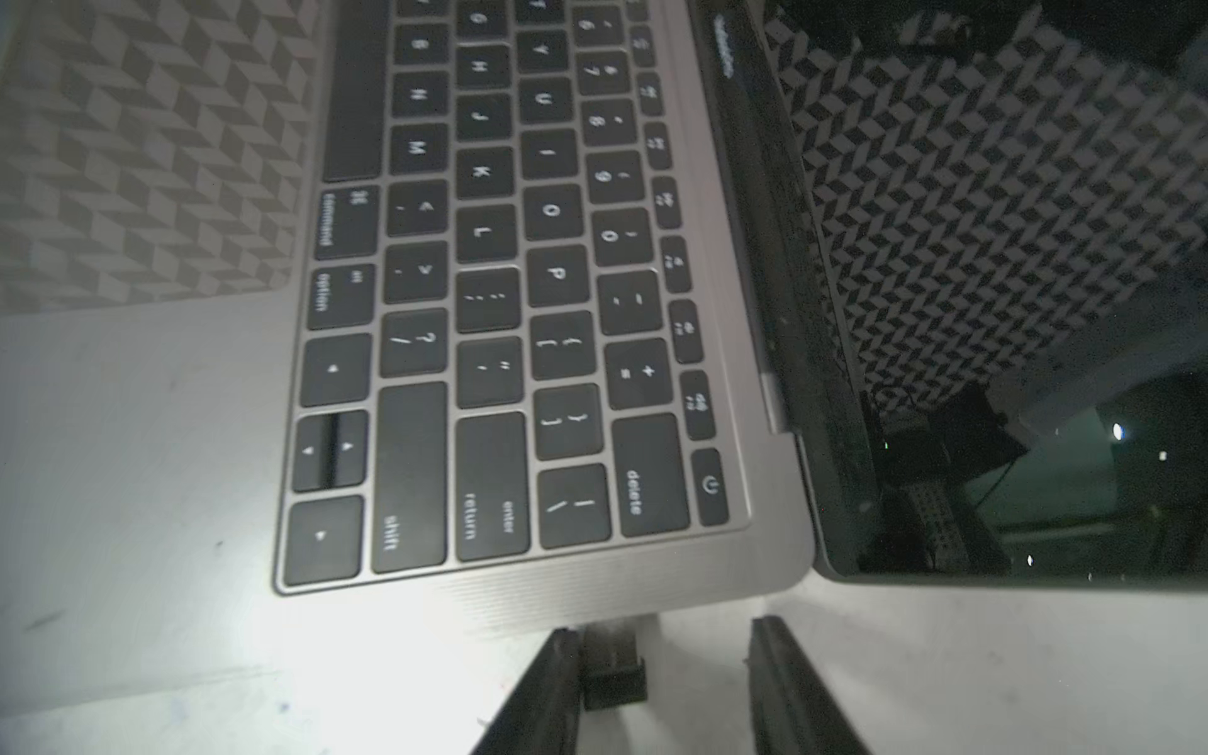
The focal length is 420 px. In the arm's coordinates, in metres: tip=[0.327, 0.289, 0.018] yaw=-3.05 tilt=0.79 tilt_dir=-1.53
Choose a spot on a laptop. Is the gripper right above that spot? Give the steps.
Laptop: at (163, 392)
Spot straight below the gripper: (622, 628)
Gap right in the image ≈ -0.111 m
Gap up in the image ≈ 0.048 m
Image right, in the arm's axes = (cos(yaw), sin(yaw)) = (cos(-3.05), sin(-3.05)) = (-0.996, -0.091)
Image up, in the arm's axes = (-sin(yaw), cos(yaw)) = (0.091, -0.996)
Move = gap right × image right + gap up × image up = -0.111 × (-0.996, -0.091) + 0.048 × (0.091, -0.996) = (0.115, -0.038) m
Goal = tip + move = (0.327, 0.289) + (0.115, -0.038) = (0.442, 0.251) m
Length of the move = √(0.115² + (-0.038)²) = 0.121 m
Lined up (within 0.02 m)? 0.121 ≥ 0.02, so no
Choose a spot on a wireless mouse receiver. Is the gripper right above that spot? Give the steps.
Wireless mouse receiver: at (613, 681)
Spot straight below the gripper: (622, 628)
Gap right in the image ≈ -0.002 m
Gap up in the image ≈ -0.011 m
Image right, in the arm's axes = (cos(yaw), sin(yaw)) = (cos(-3.05), sin(-3.05)) = (-0.996, -0.091)
Image up, in the arm's axes = (-sin(yaw), cos(yaw)) = (0.091, -0.996)
Move = gap right × image right + gap up × image up = -0.002 × (-0.996, -0.091) + (-0.011) × (0.091, -0.996) = (0.001, 0.011) m
Goal = tip + move = (0.327, 0.289) + (0.001, 0.011) = (0.328, 0.300) m
Length of the move = √(0.001² + 0.011²) = 0.011 m
Lined up (within 0.02 m)? 0.011 < 0.02, so yes
